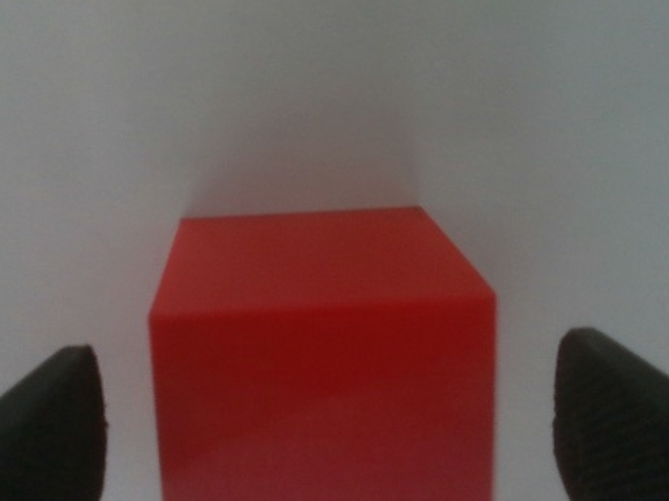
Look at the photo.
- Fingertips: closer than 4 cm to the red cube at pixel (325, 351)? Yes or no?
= yes
